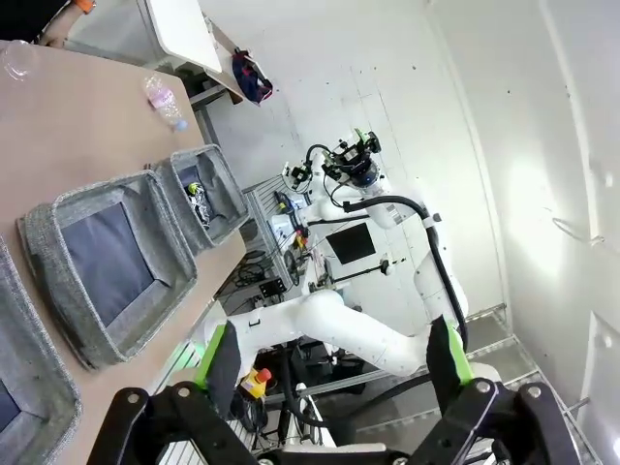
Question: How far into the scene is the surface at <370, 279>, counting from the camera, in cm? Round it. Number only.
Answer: 355

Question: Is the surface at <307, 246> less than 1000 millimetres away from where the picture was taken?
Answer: no

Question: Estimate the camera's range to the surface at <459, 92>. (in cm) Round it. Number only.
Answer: 302

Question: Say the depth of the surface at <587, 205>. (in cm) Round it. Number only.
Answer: 171

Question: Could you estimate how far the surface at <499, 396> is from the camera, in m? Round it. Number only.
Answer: 0.09

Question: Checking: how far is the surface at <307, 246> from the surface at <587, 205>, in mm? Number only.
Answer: 1924

